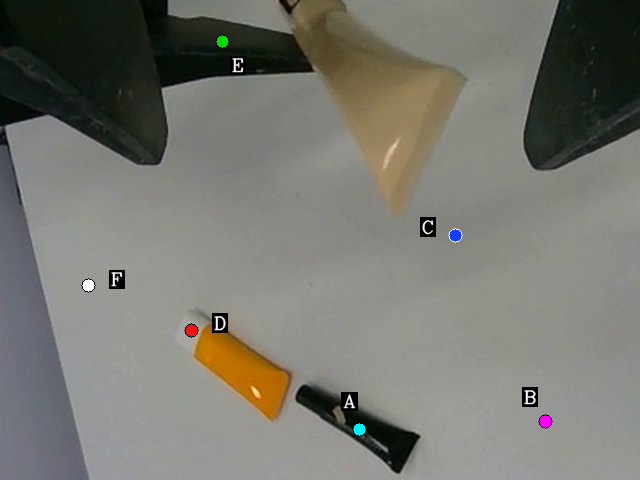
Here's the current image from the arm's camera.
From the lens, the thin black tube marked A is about 44.0 cm away.
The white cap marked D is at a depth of 54.3 cm.
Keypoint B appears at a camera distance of 37.4 cm.
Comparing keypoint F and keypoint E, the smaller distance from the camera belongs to keypoint E.
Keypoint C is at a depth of 39.9 cm.
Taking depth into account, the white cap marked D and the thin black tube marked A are 18.0 cm apart.
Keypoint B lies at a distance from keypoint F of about 47.9 cm.
